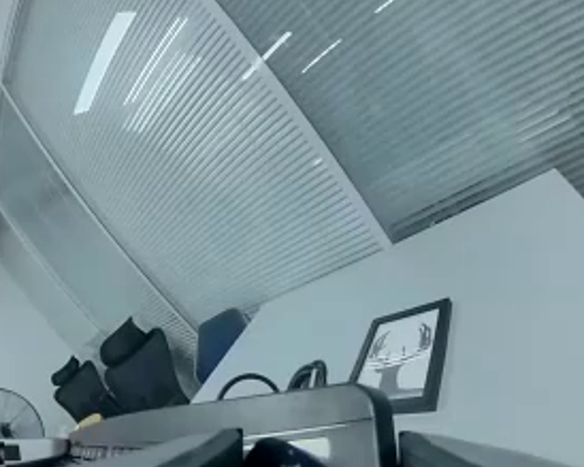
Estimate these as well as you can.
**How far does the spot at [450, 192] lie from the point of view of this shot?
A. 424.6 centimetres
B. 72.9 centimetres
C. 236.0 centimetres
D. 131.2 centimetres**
B.

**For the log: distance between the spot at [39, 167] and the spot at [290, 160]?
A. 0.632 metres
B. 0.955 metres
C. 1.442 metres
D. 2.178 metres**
C.

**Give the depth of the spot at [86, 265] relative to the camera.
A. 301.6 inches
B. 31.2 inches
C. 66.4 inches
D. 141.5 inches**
C.

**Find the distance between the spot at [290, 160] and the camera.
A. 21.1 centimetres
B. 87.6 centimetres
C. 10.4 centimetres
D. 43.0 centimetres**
B.

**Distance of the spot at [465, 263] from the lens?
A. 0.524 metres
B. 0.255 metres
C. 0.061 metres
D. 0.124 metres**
A.

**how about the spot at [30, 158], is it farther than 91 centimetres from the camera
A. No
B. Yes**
B.

